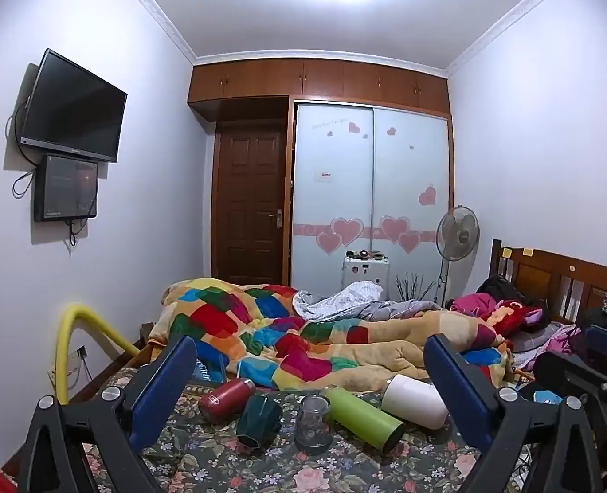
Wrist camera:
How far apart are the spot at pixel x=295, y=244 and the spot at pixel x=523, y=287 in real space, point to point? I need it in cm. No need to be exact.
Close to 179 cm.
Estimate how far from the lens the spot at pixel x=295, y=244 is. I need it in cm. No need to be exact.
About 235 cm from the camera.
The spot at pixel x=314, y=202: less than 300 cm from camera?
Yes.
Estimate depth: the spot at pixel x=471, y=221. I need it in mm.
The camera is 1754 mm from the spot at pixel x=471, y=221.
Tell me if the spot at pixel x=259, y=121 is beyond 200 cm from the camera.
Yes.
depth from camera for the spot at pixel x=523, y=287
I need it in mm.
1189 mm or so.
